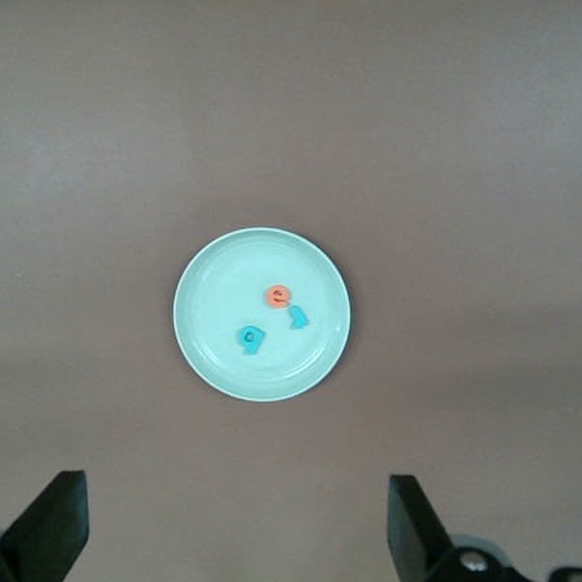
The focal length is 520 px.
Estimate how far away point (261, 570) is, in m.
0.657
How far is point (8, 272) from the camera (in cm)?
60.7
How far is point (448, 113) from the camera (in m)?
0.547
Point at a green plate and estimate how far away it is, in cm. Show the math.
Pixel: (300, 363)
Endpoints: (173, 315), (350, 315)
Span in the image = 350 − 173 = 177 px
True span ≈ 19.9 cm
Distance from the camera = focal length × true span / span in the image = 520 × 19.9 / 177 = 58.5 cm
